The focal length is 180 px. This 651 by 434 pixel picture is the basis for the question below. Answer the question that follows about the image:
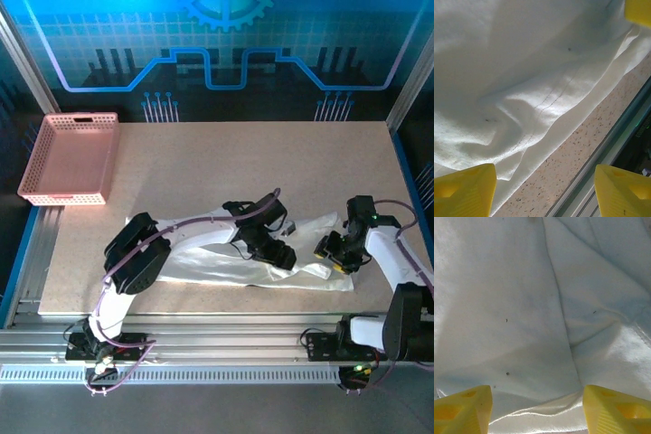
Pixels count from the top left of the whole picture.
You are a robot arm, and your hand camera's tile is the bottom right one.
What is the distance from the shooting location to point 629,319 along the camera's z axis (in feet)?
0.359

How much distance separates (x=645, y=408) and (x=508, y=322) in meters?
0.094

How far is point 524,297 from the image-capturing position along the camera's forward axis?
12.2 centimetres

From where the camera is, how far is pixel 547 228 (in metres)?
0.101

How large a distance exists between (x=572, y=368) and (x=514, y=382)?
0.162ft

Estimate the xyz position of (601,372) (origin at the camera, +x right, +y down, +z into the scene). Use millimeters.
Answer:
(41, 33, 130)

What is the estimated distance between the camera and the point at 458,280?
5.02 inches

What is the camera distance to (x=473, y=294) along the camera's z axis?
130mm

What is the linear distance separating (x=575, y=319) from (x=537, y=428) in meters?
0.106

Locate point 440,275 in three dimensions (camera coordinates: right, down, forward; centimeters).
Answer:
(-7.4, -3.6, 12.9)

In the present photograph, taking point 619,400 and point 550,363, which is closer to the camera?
point 619,400

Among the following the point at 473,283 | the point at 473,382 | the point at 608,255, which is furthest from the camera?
the point at 473,382

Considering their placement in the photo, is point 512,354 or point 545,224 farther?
point 512,354

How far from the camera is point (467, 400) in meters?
0.073

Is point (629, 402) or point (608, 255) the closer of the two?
point (629, 402)

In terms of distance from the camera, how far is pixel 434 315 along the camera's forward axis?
0.475ft

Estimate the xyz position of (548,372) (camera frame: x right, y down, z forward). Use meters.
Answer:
(0.004, 0.035, 0.139)

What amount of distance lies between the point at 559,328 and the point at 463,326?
3.01 inches

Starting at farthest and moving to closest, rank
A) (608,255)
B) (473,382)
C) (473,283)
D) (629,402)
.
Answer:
(473,382)
(473,283)
(608,255)
(629,402)

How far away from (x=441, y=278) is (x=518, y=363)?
85 millimetres

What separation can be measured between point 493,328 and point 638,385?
4.32 inches

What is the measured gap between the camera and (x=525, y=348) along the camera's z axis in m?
0.136

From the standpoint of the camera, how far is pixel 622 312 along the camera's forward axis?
0.363 feet
